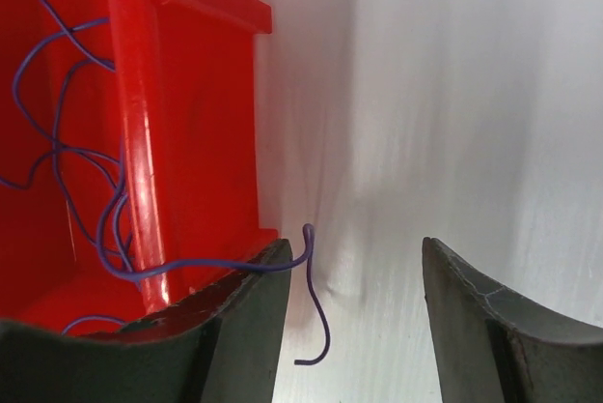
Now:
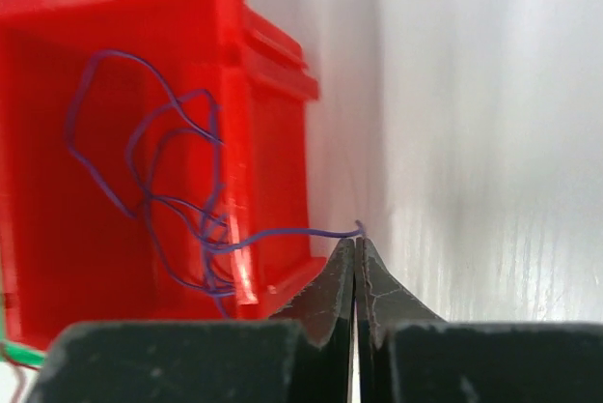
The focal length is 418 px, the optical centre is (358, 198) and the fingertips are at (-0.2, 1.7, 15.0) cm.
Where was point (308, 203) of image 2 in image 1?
[256, 161]
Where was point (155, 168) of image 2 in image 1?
[62, 109]
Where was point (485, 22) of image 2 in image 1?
out of view
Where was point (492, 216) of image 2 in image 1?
[476, 195]
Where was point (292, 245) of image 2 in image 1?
[233, 217]
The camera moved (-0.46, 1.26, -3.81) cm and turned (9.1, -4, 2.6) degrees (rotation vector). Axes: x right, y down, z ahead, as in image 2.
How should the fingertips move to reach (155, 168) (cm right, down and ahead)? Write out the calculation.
In image 1: (62, 109)
Lens distortion: small
Corrected for the turn = (62, 109) rotated by (-9.1, 4, -2.6) degrees = (107, 191)
Disparity in x = 107 - 155 = -48 px
Pixels from centre = 107 - 358 = -251 px
Depth = (focal length × move right - pixels from centre × move ahead) / disparity = (418 × (-0.46) - (-251) × (-3.81)) / (-48) = (-192.28 - 956.31) / (-48) = -1148.59 / (-48) = 23.9 cm
Right of the camera = (x - centre x) × depth / focal length = (155 - 358) × 23.9 / 418 = -11.6 cm
Down from the camera = (y - centre y) × depth / focal length = (168 - 198) × 23.9 / 418 = -1.7 cm
From the fingertips = (right, down, depth) - fingertips = (-11.6, -1.7, 23.9) - (-0.2, 1.7, 15.0) = (-11.4, -3.4, 8.9) cm
Between the fingers? no
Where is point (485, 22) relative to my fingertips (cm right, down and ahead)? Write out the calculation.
In image 1: out of view, so can't triangulate
Depth ≈ 19.0 cm
Right of the camera = (x - centre x) × depth / focal length = (485 - 358) × 19.0 / 418 = 5.8 cm
Down from the camera = (y - centre y) × depth / focal length = (22 - 198) × 19.0 / 418 = -8.0 cm
From the fingertips = (right, down, depth) - fingertips = (5.8, -8.0, 19.0) - (-0.2, 1.7, 15.0) = (6.0, -9.7, 4.0) cm
Between the fingers? no
